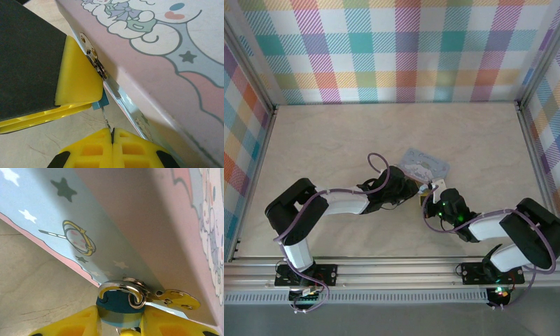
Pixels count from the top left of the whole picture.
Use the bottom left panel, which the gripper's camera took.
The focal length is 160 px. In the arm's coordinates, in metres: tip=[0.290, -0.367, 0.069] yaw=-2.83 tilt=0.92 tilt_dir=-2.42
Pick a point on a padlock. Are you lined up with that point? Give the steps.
Padlock: pixel (117, 304)
Going straight down, the gripper lands at: (121, 315)
Offset right in the picture ≈ -0.009 m
Offset up in the picture ≈ 0.011 m
Picture right, in the arm's axes = (cos(yaw), sin(yaw)) = (cos(-2.83), sin(-2.83)) = (-0.952, -0.307)
Picture up, in the arm's axes = (-sin(yaw), cos(yaw)) = (0.307, -0.952)
Move = offset right × picture right + offset up × picture up = -0.009 × (-0.952, -0.307) + 0.011 × (0.307, -0.952) = (0.012, -0.008) m
Target = tip + move = (0.290, -0.367) + (0.012, -0.008) = (0.302, -0.375) m
Distance to move = √(0.012² + (-0.008)²) = 0.014 m
Lined up (within 0.02 m)? 0.014 < 0.02, so yes
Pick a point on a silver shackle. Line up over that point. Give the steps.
Silver shackle: pixel (114, 287)
Going straight down, the gripper lands at: (121, 315)
Offset right in the picture ≈ -0.010 m
Offset up in the picture ≈ 0.020 m
Picture right, in the arm's axes = (cos(yaw), sin(yaw)) = (cos(-2.83), sin(-2.83)) = (-0.952, -0.307)
Picture up, in the arm's axes = (-sin(yaw), cos(yaw)) = (0.307, -0.952)
Move = offset right × picture right + offset up × picture up = -0.010 × (-0.952, -0.307) + 0.020 × (0.307, -0.952) = (0.016, -0.016) m
Target = tip + move = (0.290, -0.367) + (0.016, -0.016) = (0.306, -0.383) m
Distance to move = √(0.016² + (-0.016)²) = 0.023 m
Lined up already (within 0.02 m)? 0.023 ≥ 0.02, so no
